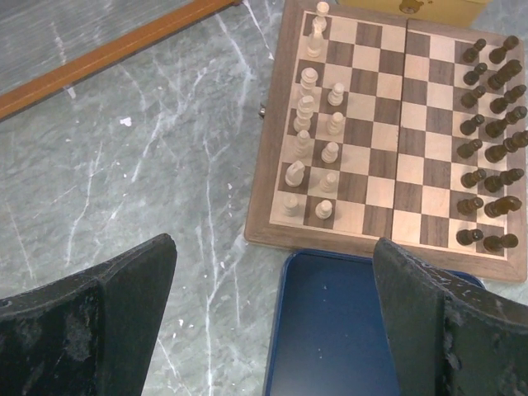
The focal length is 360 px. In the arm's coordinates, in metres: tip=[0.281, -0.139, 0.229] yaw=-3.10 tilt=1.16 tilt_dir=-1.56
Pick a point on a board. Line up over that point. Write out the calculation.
Board: pixel (392, 55)
Where the gripper would land: (265, 276)
Offset right in the picture ≈ 0.137 m
Offset up in the picture ≈ 0.245 m
Picture right, in the arm's axes = (cos(yaw), sin(yaw)) = (cos(-3.10), sin(-3.10)) = (-0.999, -0.042)
Picture up, in the arm's axes = (-sin(yaw), cos(yaw)) = (0.042, -0.999)
Move = offset right * picture right + offset up * picture up = 0.137 * (-0.999, -0.042) + 0.245 * (0.042, -0.999) = (-0.127, -0.251) m
Target = tip + move = (0.281, -0.139) + (-0.127, -0.251) = (0.154, -0.390) m
Distance to move = sqrt((-0.127)^2 + (-0.251)^2) = 0.281 m
Lined up before moving (within 0.02 m)? 0.281 >= 0.02, so no
